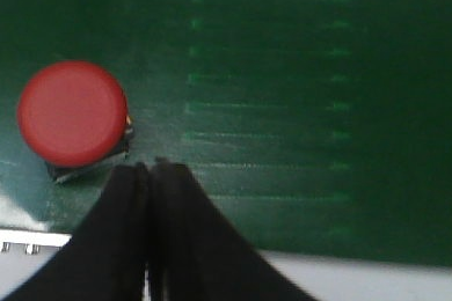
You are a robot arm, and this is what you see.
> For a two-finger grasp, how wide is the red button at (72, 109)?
approximately 4.1cm
